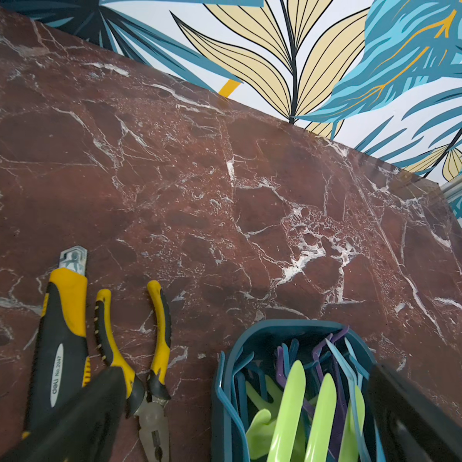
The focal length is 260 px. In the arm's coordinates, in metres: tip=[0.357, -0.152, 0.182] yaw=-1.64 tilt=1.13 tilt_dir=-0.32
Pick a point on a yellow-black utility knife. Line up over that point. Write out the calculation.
Yellow-black utility knife: at (61, 340)
Spot straight below the gripper: (156, 398)
Offset right in the picture ≈ -0.079 m
Offset up in the picture ≈ 0.034 m
Picture right, in the arm's axes = (cos(yaw), sin(yaw)) = (cos(-1.64), sin(-1.64)) = (-0.069, -0.998)
Picture up, in the arm's axes = (-sin(yaw), cos(yaw)) = (0.998, -0.069)
Move = offset right · picture right + offset up · picture up = -0.079 · (-0.069, -0.998) + 0.034 · (0.998, -0.069) = (0.039, 0.076) m
Target = tip + move = (0.357, -0.152) + (0.039, 0.076) = (0.396, -0.076) m
Distance to move = √(0.039² + 0.076²) = 0.085 m
Lined up already (within 0.02 m)? 0.085 ≥ 0.02, so no
